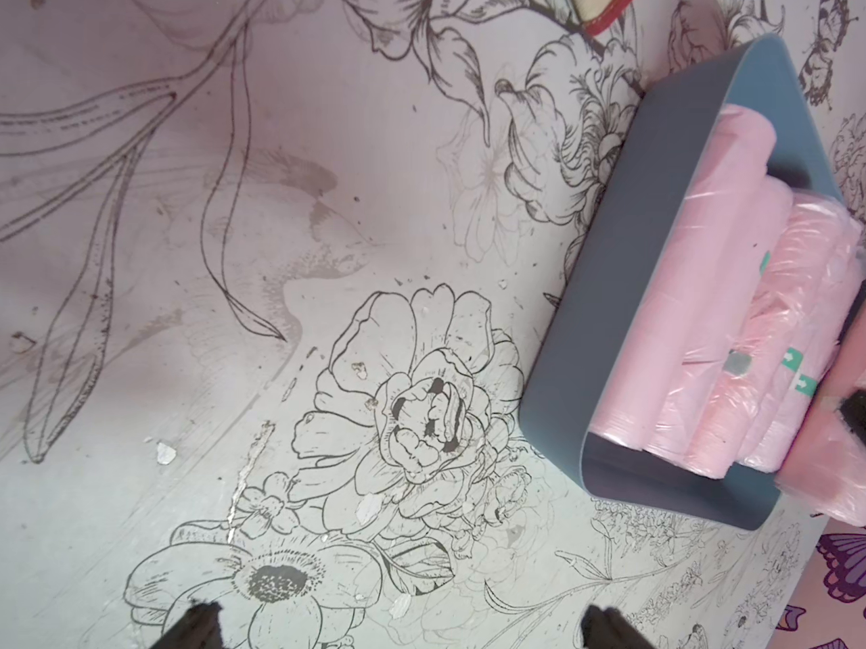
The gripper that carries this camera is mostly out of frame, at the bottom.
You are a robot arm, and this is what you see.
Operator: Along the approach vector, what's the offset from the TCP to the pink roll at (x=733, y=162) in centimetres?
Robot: 12.8 cm
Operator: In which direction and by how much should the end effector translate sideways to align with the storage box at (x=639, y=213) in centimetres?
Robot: 9.5 cm to the right
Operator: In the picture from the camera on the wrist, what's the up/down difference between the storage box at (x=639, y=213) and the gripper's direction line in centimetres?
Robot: 6.0 cm up
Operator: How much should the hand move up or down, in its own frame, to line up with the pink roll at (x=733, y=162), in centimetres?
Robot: 7.8 cm up
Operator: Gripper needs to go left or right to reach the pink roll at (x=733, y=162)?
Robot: right
